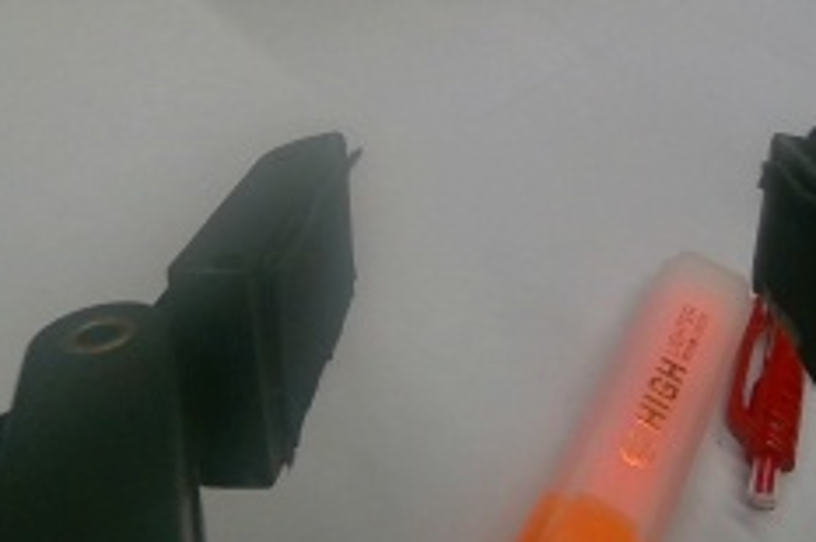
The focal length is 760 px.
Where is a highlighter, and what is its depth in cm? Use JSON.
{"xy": [597, 522], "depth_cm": 14.1}
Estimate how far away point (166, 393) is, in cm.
6.0
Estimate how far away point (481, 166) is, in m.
0.23
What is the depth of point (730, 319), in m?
0.18
